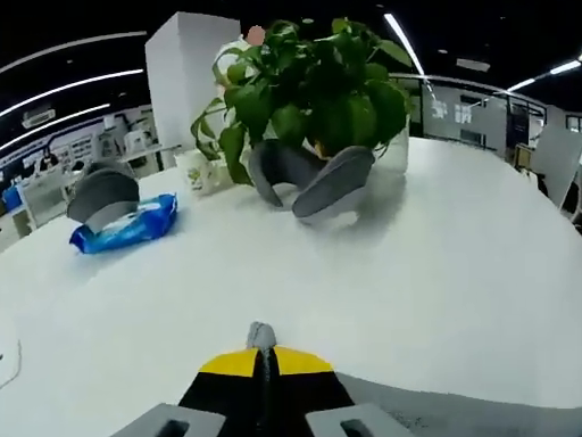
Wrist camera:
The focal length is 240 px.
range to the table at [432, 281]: 16.6 centimetres.
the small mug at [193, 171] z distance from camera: 39.0 centimetres.
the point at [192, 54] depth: 237.9 centimetres.
